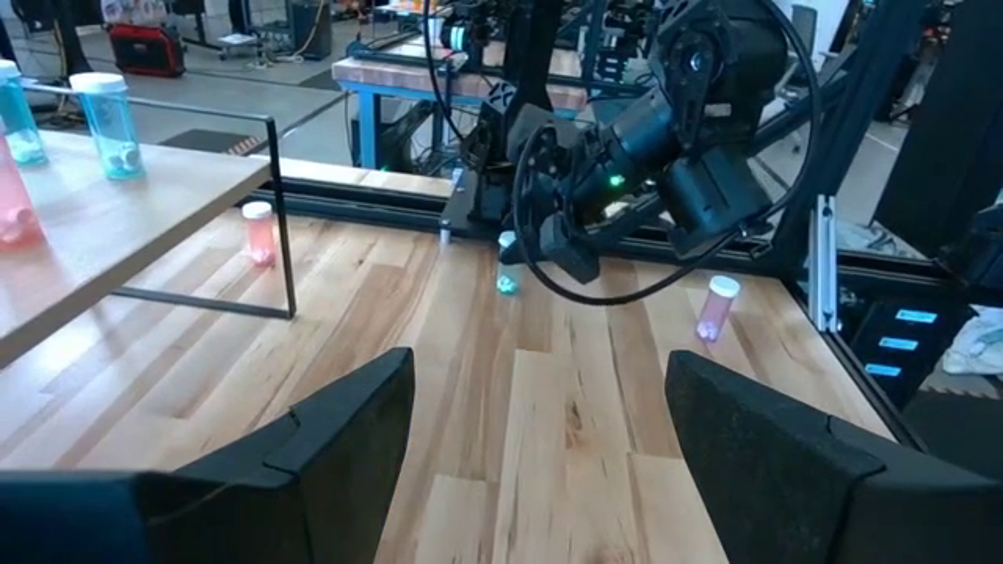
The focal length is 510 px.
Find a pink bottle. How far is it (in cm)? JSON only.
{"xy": [726, 287], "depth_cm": 47.3}
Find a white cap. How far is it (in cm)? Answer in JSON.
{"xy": [91, 83], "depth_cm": 30.6}
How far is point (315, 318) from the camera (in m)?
0.466
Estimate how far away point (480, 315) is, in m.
0.494
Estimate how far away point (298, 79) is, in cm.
459.3
